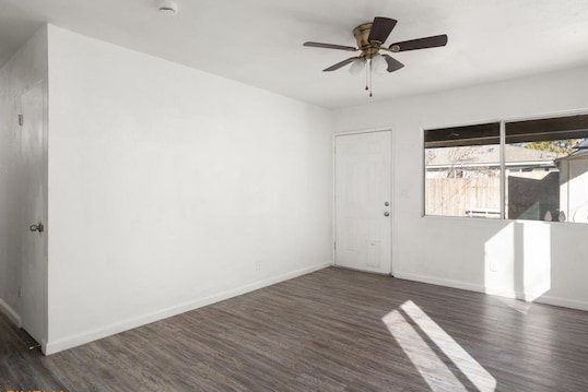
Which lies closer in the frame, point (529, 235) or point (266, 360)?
point (266, 360)

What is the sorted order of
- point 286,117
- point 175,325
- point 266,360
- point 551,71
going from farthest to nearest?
point 286,117 > point 551,71 > point 175,325 > point 266,360

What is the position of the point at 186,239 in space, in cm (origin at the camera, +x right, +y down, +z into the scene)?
(-116, 47, 380)

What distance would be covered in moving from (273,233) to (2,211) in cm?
306

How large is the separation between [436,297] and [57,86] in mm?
4438

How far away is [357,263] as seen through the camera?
5675mm

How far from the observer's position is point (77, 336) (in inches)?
116

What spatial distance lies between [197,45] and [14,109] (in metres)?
1.95

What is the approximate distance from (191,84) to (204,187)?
113cm

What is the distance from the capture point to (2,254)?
371 cm

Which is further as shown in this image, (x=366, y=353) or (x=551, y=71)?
(x=551, y=71)

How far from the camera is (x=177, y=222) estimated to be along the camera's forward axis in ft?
12.2

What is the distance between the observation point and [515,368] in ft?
8.63

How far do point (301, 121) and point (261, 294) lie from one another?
258cm

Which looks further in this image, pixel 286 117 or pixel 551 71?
pixel 286 117

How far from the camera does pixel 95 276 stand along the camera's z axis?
10.1 ft

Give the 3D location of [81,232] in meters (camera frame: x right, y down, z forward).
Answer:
(-1.80, 0.30, 2.98)

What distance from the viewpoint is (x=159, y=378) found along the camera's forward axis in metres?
2.48

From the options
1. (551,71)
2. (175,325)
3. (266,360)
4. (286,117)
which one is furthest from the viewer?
(286,117)

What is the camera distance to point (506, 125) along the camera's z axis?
440 centimetres

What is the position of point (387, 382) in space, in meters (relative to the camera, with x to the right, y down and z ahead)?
(0.63, 1.27, 2.45)

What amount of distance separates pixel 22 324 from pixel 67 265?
0.96 meters

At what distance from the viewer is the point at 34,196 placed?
118 inches
